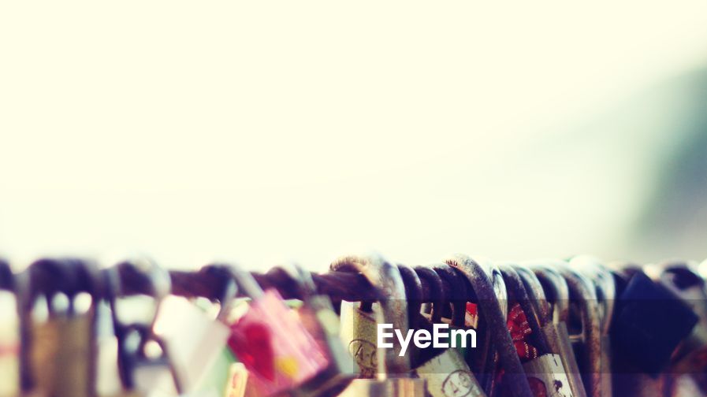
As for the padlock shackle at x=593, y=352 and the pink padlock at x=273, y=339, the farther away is the padlock shackle.
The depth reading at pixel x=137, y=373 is 42.0cm.
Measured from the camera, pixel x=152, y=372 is 42.4cm away.
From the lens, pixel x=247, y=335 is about 44.5cm away.
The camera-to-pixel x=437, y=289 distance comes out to 47.6cm.
